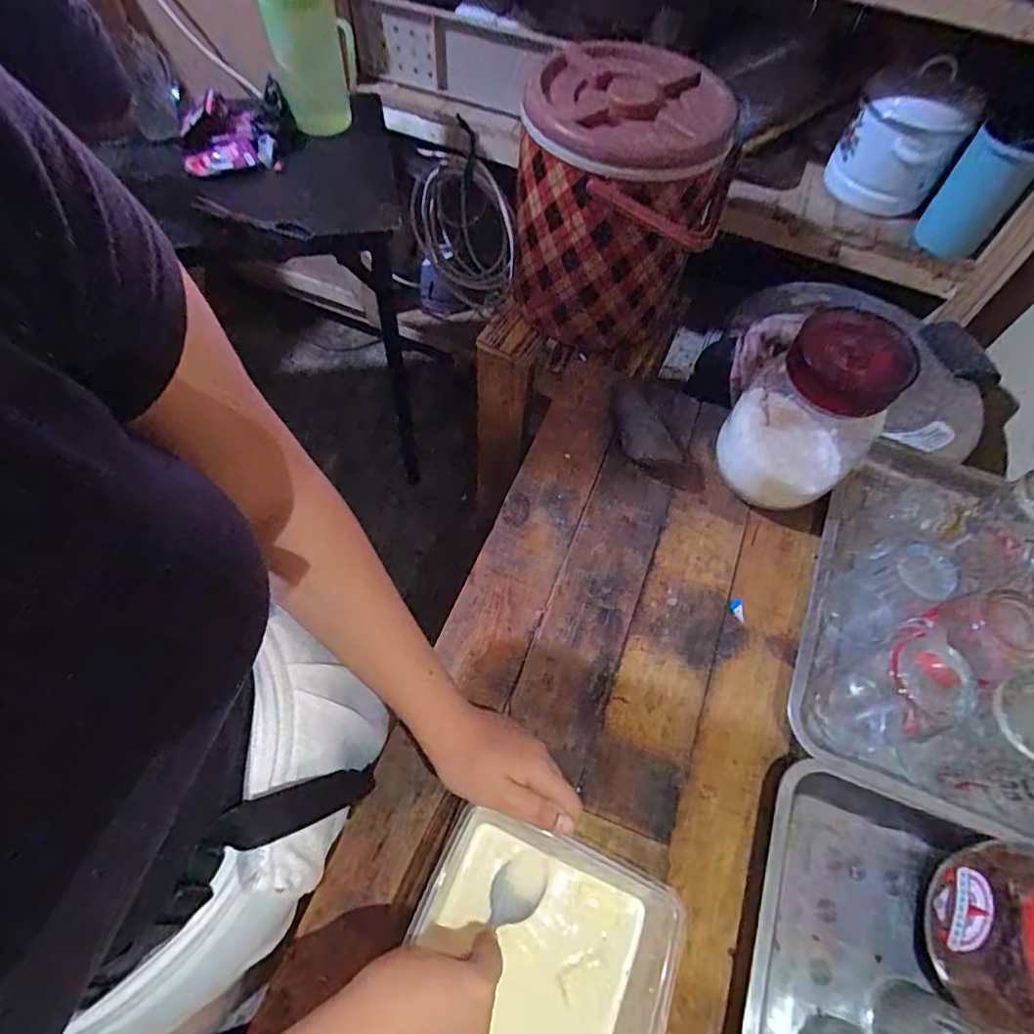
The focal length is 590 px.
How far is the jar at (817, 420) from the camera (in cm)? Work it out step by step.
Edges: (817, 309), (817, 500)
Real size ≈ 19.4 cm
Size in the image = 500 - 309 = 191 px
Distance from the camera = focal length × real size / size in the image = 590 × 19.4 / 191 = 59.9 cm
